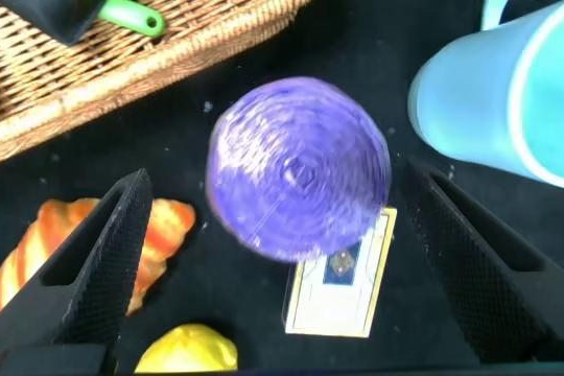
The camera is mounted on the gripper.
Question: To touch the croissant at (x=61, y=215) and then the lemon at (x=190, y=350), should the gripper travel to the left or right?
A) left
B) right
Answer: B)

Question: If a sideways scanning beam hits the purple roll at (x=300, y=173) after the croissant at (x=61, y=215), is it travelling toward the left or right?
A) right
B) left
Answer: A)

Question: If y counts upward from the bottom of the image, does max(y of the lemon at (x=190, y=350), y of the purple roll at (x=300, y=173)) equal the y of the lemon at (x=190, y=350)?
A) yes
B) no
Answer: B)

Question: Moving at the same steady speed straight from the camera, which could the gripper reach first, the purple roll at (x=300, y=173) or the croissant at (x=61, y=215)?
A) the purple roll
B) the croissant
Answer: A)

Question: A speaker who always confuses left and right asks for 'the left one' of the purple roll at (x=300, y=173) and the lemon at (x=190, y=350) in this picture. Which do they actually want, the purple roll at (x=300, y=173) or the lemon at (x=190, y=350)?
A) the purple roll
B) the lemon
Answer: A)

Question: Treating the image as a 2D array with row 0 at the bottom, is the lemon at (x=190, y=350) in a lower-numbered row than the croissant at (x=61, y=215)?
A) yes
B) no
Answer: A)

